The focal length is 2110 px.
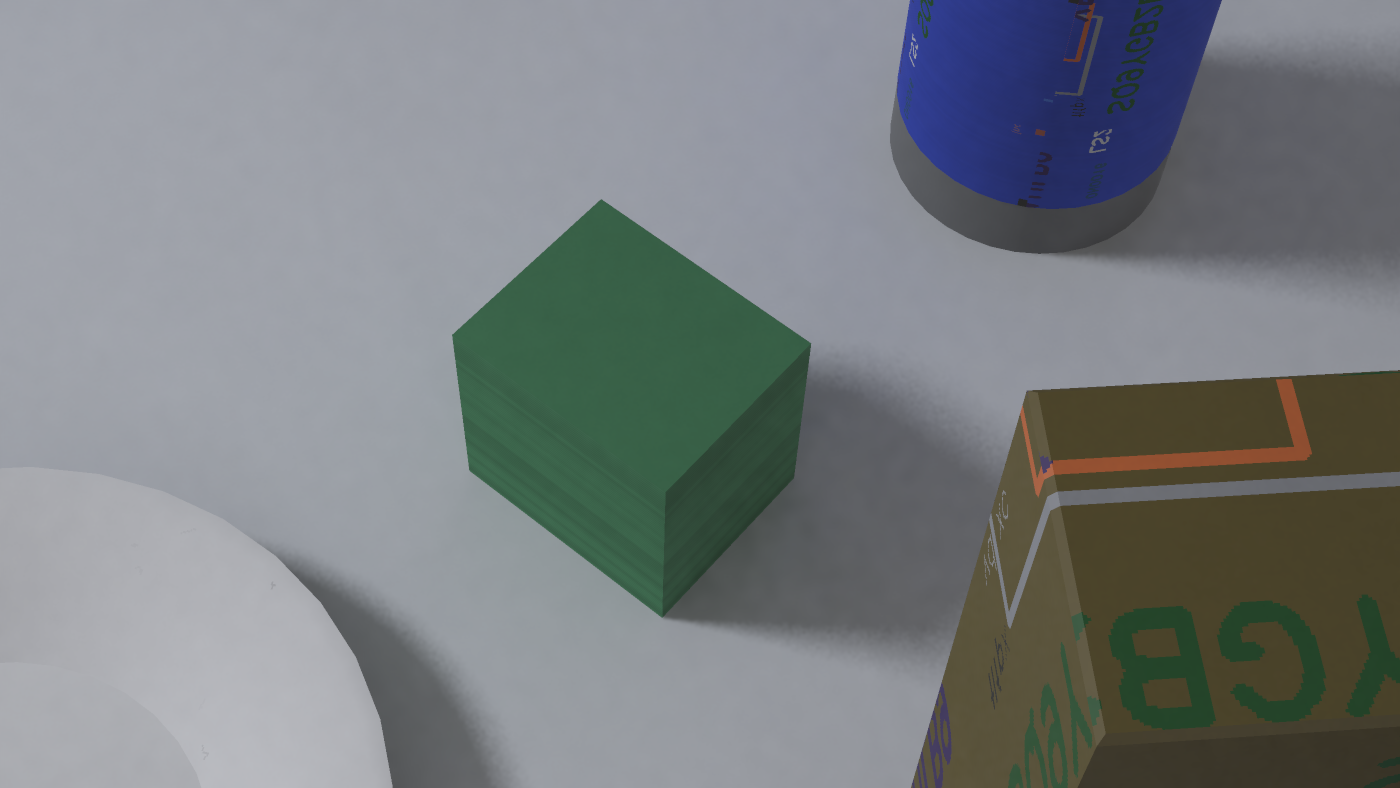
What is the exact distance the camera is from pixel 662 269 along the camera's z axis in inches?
14.54

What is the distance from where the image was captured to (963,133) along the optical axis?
1.342ft

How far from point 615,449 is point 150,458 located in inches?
4.04

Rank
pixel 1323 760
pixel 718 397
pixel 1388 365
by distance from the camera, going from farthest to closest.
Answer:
1. pixel 1388 365
2. pixel 718 397
3. pixel 1323 760

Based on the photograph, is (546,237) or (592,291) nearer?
(592,291)

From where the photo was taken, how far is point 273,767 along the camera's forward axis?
355 millimetres

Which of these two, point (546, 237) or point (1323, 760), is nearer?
point (1323, 760)

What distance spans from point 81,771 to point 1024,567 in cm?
21.2

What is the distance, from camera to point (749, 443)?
366 mm

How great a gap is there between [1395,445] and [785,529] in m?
0.204

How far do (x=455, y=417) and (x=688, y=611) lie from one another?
61mm

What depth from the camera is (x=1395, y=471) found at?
0.642 feet

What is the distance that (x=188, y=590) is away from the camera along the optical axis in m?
0.369

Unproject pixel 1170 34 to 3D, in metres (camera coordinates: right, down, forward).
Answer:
(0.085, -0.065, 0.381)

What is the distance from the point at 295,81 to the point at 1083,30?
17.2 centimetres

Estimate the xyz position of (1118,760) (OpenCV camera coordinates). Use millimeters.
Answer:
(36, 32, 184)

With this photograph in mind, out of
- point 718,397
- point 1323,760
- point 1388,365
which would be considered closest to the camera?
point 1323,760

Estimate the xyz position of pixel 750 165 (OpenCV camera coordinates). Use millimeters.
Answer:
(11, -48, 441)

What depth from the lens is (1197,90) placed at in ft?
1.494

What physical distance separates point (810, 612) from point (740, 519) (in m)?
0.021

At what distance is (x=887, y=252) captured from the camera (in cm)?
43.0

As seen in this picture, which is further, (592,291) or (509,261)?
(509,261)

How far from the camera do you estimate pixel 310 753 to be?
1.157 ft
